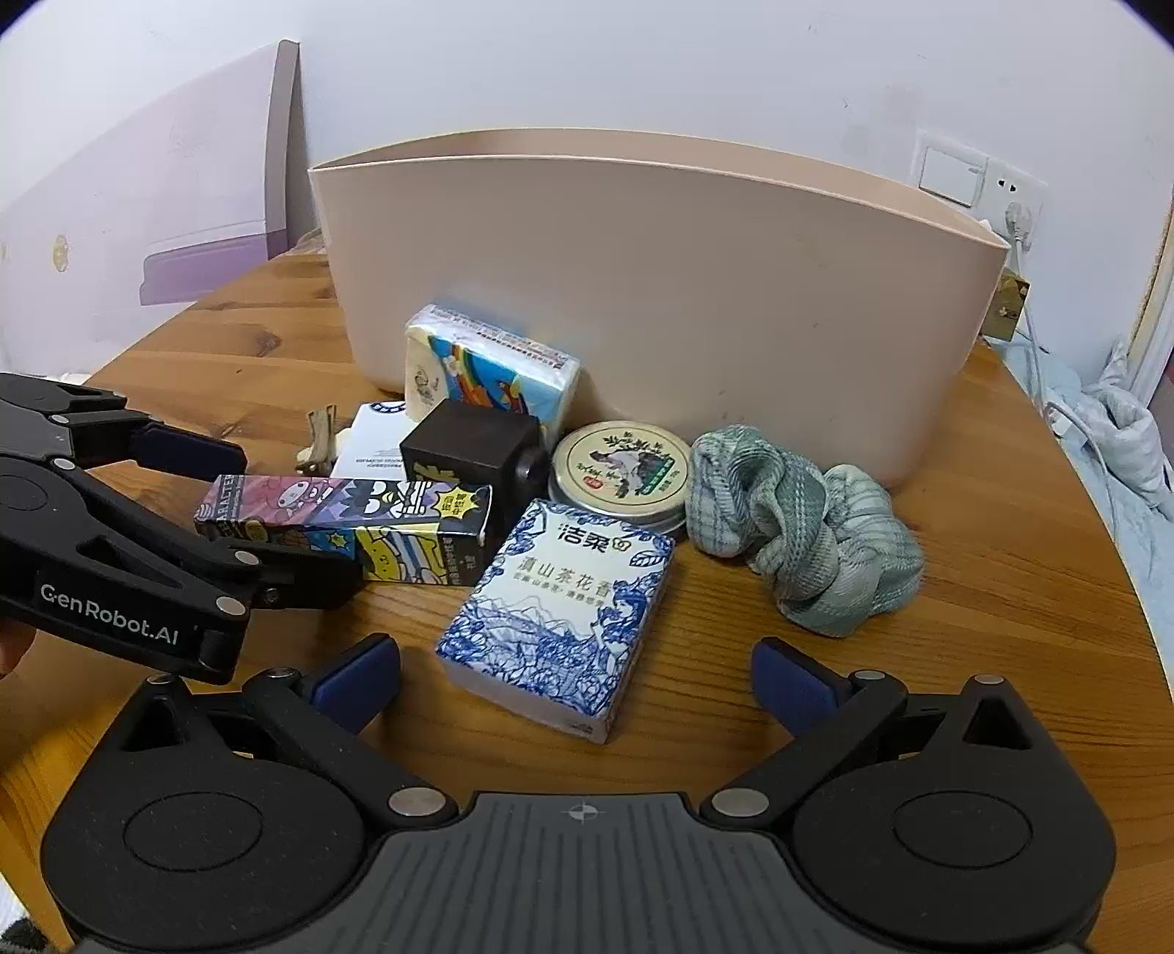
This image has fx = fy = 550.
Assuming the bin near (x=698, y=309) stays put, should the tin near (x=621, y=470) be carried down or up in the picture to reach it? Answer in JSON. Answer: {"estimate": "up"}
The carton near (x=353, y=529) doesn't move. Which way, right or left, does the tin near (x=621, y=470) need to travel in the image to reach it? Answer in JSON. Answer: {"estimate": "left"}
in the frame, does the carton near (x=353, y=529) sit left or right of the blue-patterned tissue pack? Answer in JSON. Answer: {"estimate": "left"}
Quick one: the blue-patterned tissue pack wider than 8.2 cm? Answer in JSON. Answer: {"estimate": false}
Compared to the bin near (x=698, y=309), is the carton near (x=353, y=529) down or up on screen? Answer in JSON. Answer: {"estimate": "down"}
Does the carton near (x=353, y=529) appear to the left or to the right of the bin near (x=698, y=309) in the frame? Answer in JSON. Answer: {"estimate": "left"}
